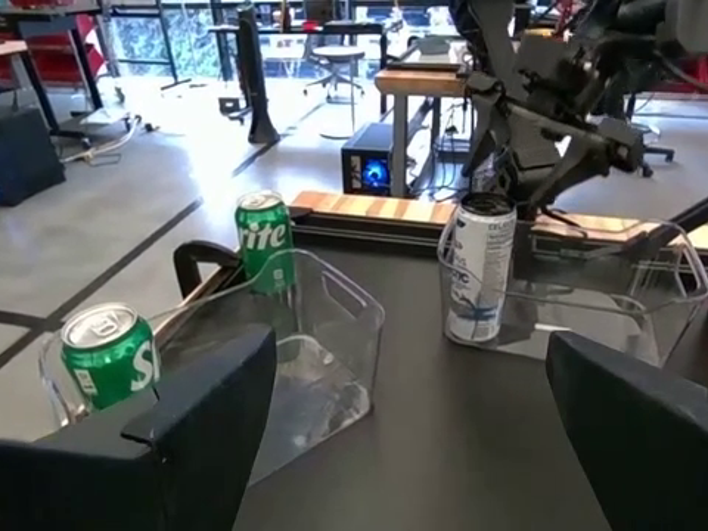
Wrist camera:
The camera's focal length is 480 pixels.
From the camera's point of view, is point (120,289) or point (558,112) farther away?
Point (120,289)
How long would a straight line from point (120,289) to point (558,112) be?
Approximately 2.20 m
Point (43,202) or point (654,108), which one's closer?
Point (43,202)
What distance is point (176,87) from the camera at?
Approximately 5.06 m
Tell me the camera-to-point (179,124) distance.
Approximately 4.48 m
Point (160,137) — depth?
Approximately 4.20 m
